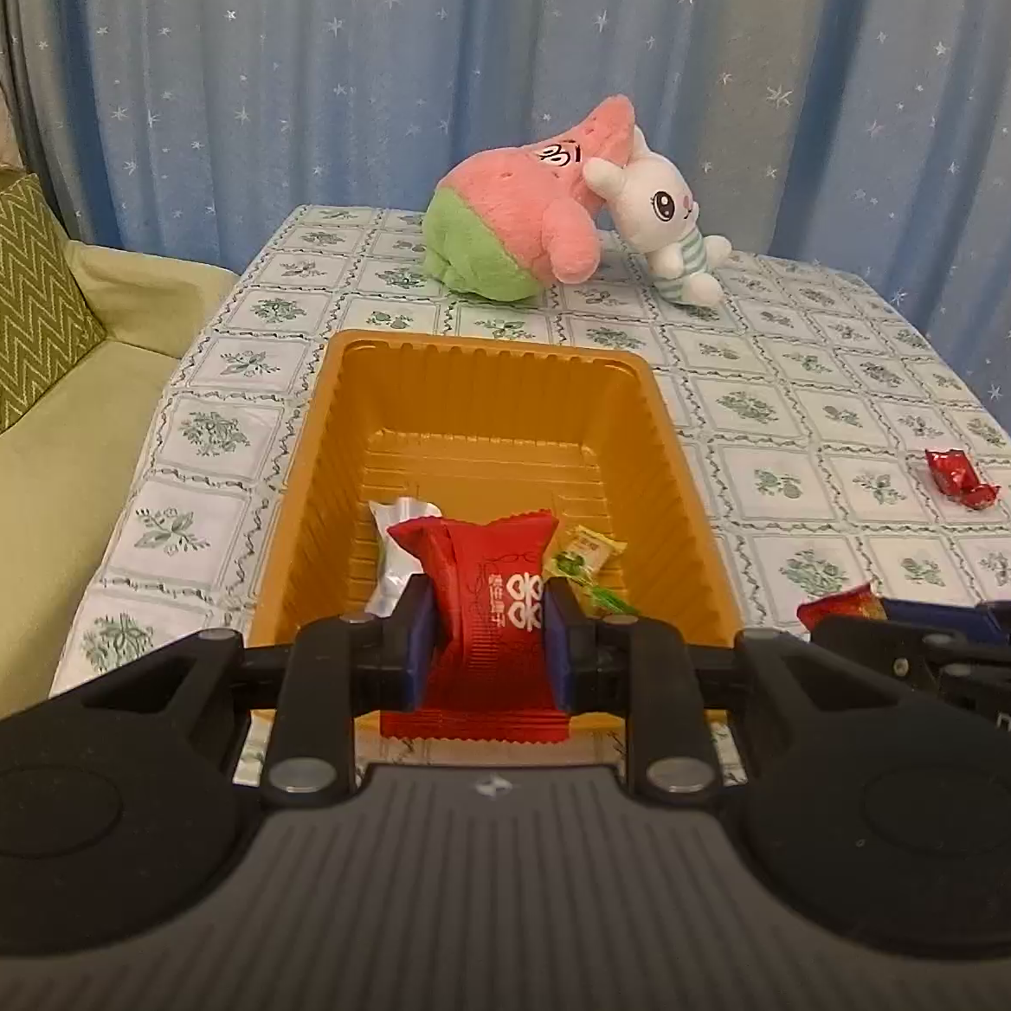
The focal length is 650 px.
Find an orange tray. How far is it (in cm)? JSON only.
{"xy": [488, 430], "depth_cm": 44.8}
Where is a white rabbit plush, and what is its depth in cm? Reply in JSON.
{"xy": [651, 203], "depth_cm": 56.9}
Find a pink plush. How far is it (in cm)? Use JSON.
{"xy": [531, 196], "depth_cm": 54.1}
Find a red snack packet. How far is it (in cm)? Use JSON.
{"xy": [488, 680], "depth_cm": 13.0}
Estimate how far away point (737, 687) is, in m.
0.091
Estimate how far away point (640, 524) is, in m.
0.370
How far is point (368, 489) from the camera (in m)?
0.401
